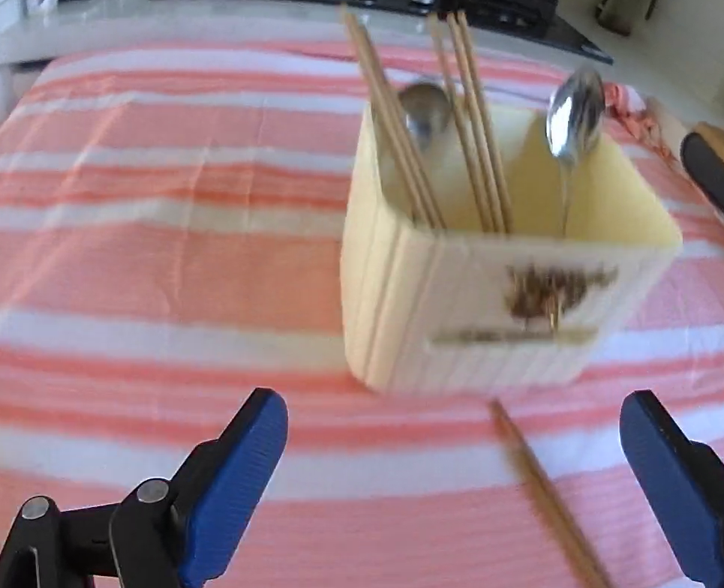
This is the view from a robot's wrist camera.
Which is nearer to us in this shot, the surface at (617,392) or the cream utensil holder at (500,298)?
cream utensil holder at (500,298)

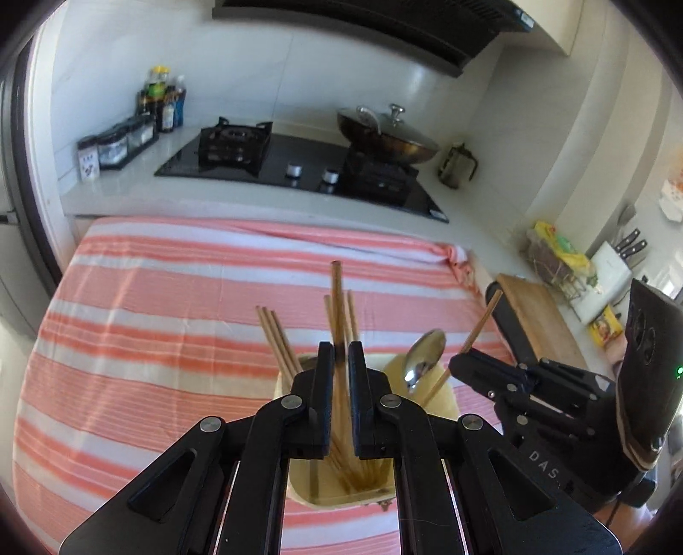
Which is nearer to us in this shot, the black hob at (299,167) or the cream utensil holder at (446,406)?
cream utensil holder

